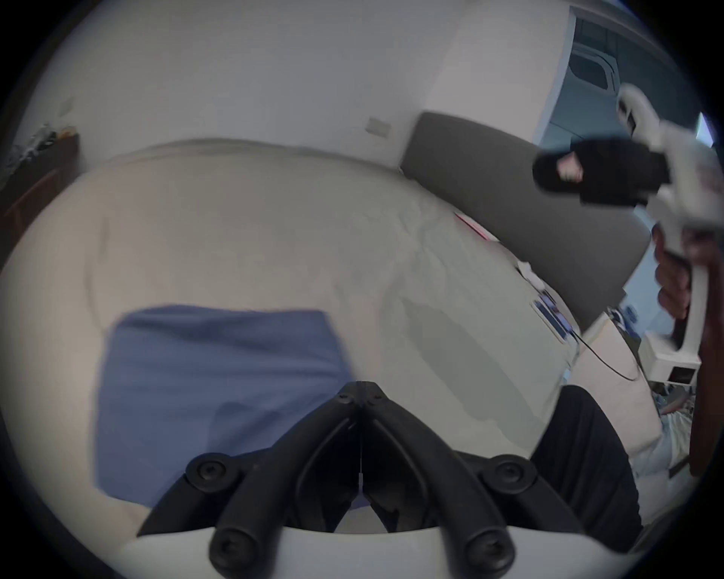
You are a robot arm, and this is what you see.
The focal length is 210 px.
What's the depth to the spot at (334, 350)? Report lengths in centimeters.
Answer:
21.7
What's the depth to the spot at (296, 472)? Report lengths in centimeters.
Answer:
4.5
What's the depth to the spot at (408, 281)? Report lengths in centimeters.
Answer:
36.3
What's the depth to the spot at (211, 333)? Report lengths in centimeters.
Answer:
17.9
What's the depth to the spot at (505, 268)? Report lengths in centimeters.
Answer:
63.3
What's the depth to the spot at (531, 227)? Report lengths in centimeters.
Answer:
70.6
